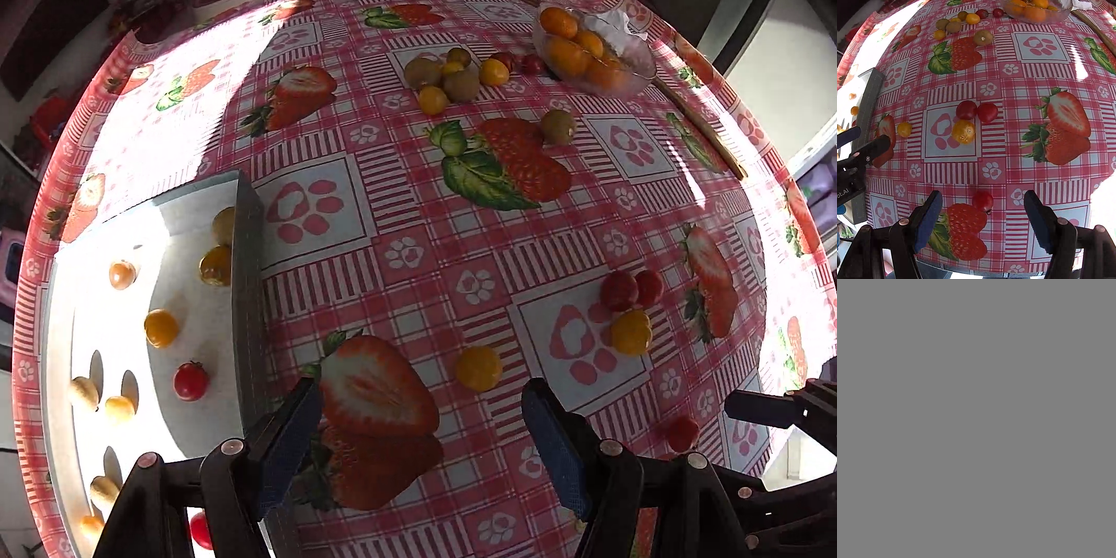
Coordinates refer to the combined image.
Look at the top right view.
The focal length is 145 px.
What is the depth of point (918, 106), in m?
0.18
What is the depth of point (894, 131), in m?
0.18
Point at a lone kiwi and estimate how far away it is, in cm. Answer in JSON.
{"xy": [983, 38], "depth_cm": 14.5}
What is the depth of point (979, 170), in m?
0.15
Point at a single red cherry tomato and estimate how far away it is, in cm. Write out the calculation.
Location: (983, 201)
Edges: (973, 195), (992, 206)
Span in pixels = √((992 − 973)² + (206 − 195)²) = 22 px
Physical span ≈ 2.1 cm
Distance = focal length × physical span ÷ span in pixels = 145 × 2.1 ÷ 22 = 13.8 cm
